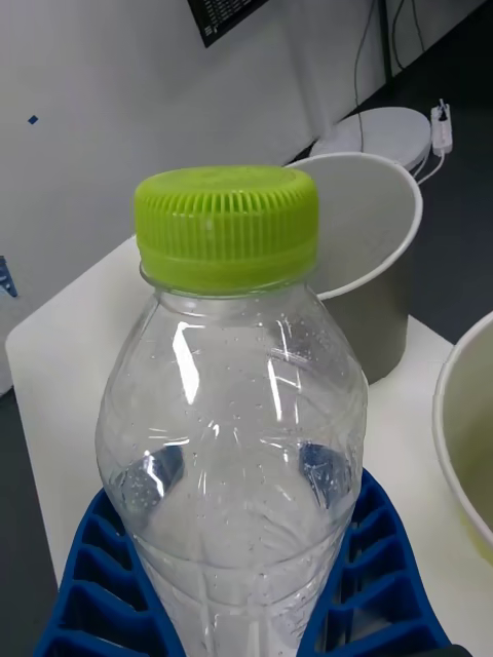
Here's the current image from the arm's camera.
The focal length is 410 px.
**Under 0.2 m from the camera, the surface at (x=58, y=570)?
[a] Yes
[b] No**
[b] No

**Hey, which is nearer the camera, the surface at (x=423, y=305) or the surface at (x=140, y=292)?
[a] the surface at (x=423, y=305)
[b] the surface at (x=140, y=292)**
[b] the surface at (x=140, y=292)

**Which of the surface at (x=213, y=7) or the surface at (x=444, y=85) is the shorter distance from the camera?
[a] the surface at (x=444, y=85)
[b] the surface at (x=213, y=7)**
[b] the surface at (x=213, y=7)

